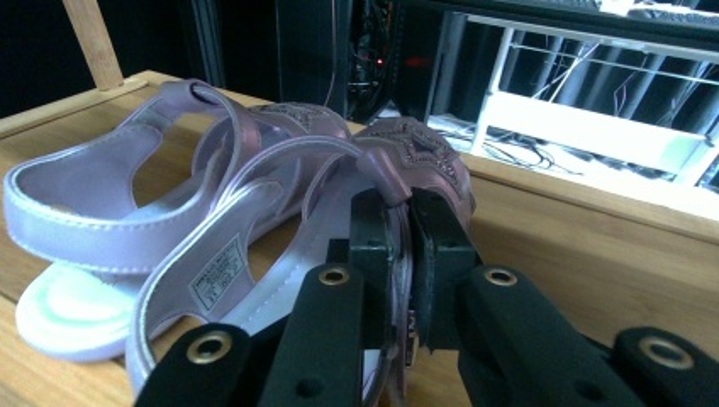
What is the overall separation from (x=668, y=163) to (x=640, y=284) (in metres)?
1.599

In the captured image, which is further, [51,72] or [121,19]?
[121,19]

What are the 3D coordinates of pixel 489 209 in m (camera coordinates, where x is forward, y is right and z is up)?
(0.213, 0.075, -0.004)

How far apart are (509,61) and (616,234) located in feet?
5.984

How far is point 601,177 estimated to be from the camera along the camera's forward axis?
5.818 ft

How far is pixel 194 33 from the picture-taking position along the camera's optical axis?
1.312 m

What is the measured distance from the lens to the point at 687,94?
1516 mm

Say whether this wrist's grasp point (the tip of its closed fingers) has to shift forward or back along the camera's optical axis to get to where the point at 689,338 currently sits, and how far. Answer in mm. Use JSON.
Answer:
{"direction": "forward", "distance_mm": 39}

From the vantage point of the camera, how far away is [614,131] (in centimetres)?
142.8

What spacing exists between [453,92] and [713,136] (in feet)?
3.716

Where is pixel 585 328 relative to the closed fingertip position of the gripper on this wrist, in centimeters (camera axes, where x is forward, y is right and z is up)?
(3.9, 8.5, -4.5)

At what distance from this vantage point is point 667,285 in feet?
0.568

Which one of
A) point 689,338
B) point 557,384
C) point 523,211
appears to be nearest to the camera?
point 557,384

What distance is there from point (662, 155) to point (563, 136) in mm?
339

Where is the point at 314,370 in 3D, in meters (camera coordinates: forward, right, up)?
(0.052, -0.006, -0.024)

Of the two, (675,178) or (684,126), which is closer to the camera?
(675,178)

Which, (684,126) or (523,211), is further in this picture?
(684,126)

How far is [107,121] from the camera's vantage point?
26.8 centimetres

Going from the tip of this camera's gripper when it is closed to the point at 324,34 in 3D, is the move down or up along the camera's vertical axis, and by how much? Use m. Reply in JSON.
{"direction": "up", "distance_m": 0.623}

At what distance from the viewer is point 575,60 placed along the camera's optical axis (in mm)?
1637

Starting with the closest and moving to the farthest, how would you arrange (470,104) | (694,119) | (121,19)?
1. (121,19)
2. (694,119)
3. (470,104)

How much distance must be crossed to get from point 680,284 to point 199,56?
151.2cm

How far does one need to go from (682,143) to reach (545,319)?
1711 millimetres

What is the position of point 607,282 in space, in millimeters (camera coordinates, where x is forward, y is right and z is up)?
(173, 118, -38)

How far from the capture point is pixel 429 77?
58.44 inches

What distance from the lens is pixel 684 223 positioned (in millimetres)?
209

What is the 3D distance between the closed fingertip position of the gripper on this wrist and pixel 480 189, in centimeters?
13.4
